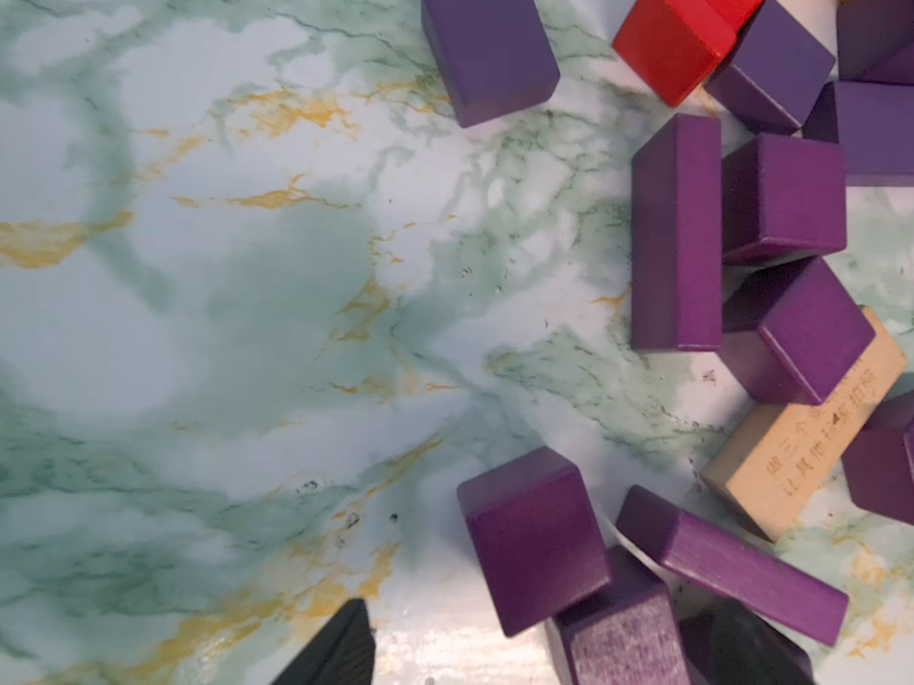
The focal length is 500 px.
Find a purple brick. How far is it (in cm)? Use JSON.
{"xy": [620, 658], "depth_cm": 12.1}
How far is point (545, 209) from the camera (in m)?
0.15
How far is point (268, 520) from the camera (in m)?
0.13
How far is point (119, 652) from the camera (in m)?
0.12
